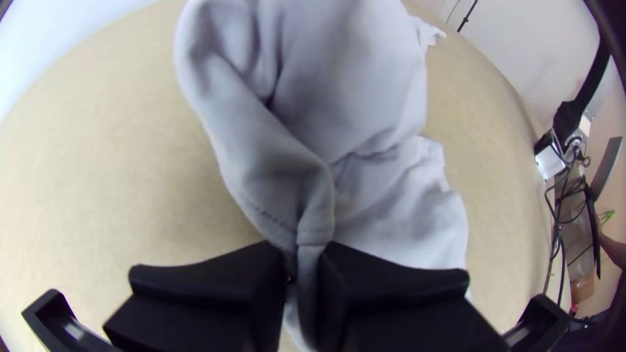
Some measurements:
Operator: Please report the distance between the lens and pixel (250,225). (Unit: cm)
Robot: 12.4
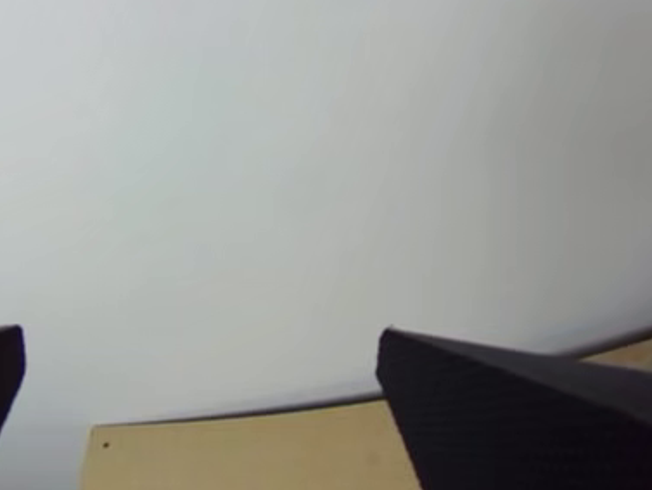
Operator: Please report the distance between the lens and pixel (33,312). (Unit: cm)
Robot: 51.6
